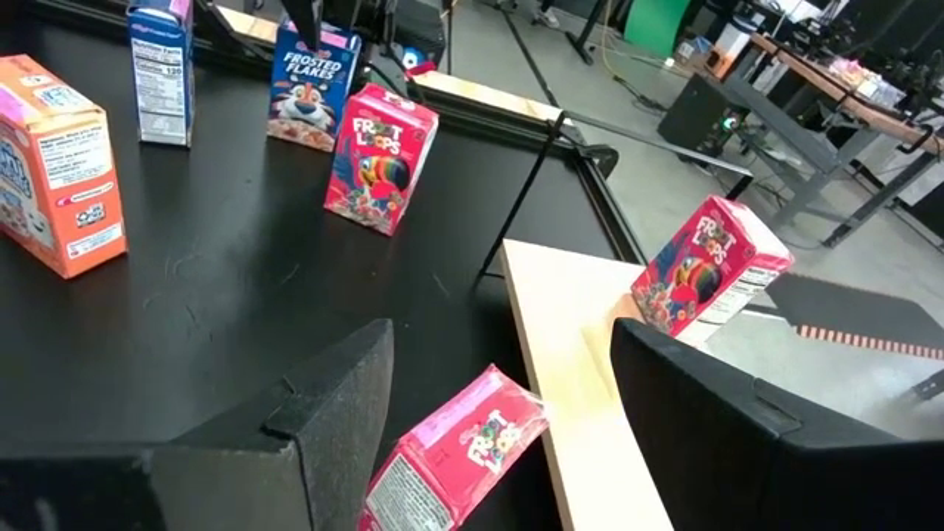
lateral offset of the pink box seen at column 726, row 257 from the gripper fingers?

Right by 19.5 cm.

What's the hand-relative offset to the red cereal box seen at column 388, row 126?

Left by 8.0 cm, up by 2.1 cm and forward by 32.7 cm.

How far to go forward till I'm level with the pink box seen at column 726, row 257?

About 26.5 cm.

